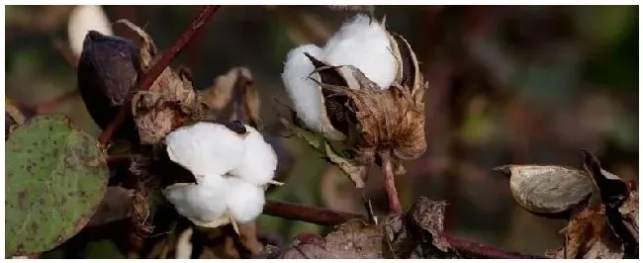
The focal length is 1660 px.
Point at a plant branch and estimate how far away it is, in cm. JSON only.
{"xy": [342, 218], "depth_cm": 63.9}
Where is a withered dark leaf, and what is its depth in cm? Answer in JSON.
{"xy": [382, 237], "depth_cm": 61.7}
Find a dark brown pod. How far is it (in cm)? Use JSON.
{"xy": [108, 78], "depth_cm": 66.8}
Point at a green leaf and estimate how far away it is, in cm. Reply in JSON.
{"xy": [49, 184], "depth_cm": 62.9}
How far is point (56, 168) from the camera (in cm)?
63.3
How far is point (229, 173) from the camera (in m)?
0.625
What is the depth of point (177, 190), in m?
0.616
